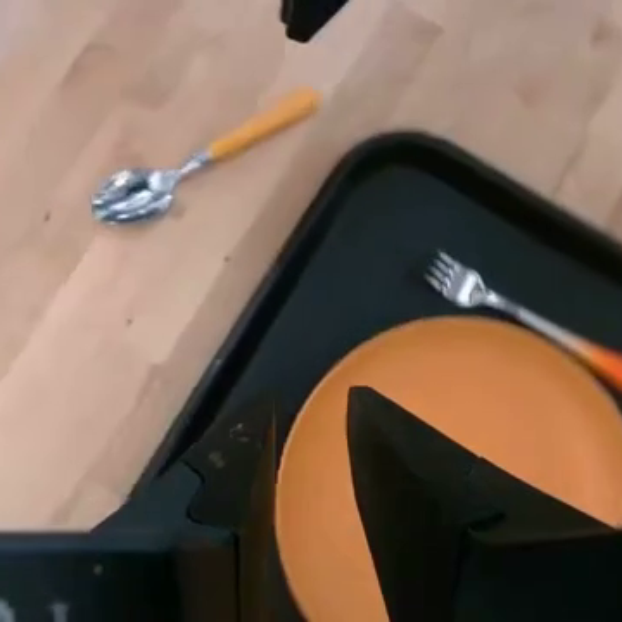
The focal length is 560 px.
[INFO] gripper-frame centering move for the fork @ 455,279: right by 133 mm, then down by 61 mm
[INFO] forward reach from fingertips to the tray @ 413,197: 337 mm
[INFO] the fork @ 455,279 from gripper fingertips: 340 mm
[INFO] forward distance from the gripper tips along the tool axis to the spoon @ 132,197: 311 mm
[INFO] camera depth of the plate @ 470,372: 401 mm
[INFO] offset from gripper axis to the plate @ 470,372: right by 139 mm, then down by 119 mm
